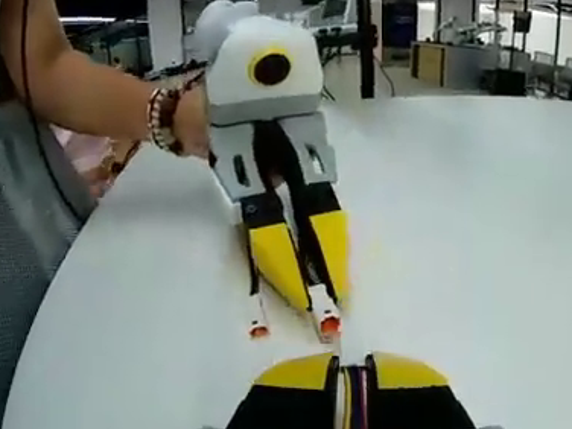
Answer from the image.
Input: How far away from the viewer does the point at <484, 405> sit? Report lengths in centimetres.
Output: 10.9 cm
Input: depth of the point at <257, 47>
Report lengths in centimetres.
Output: 17.4 cm
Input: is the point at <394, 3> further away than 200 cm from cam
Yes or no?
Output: Yes
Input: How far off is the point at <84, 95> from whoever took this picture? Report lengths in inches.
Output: 10.8 in
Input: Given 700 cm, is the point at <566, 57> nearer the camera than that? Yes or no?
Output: Yes
